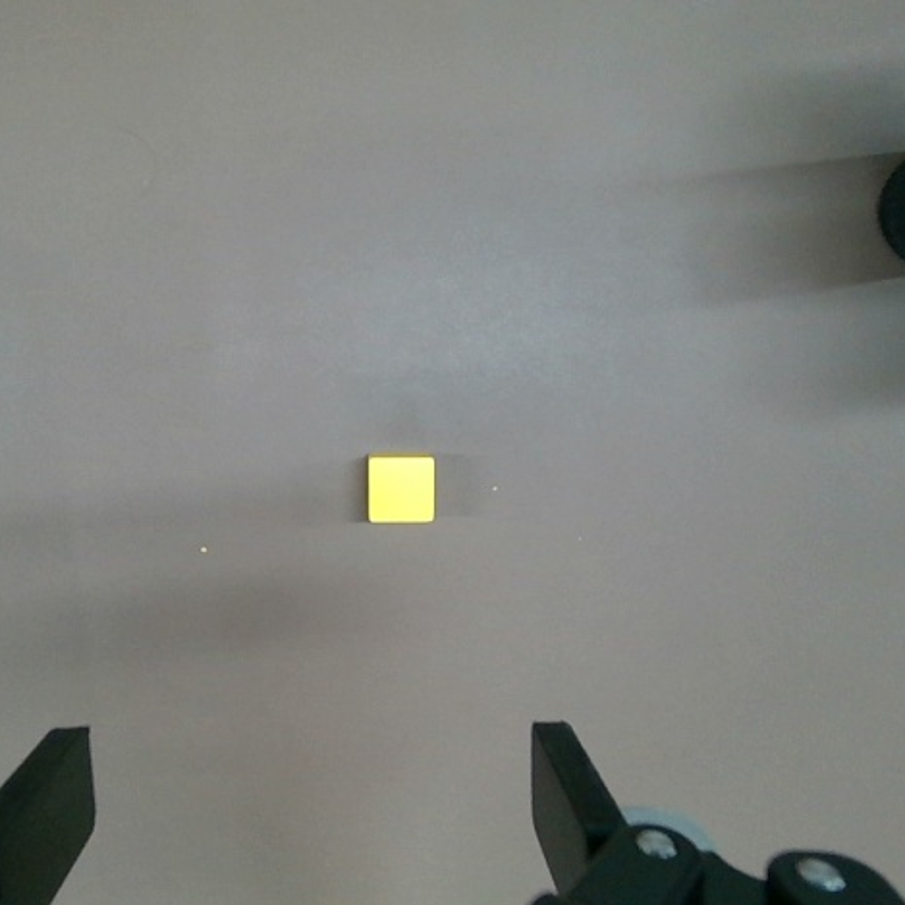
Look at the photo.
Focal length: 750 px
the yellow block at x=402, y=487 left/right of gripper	right
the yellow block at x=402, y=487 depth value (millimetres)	582
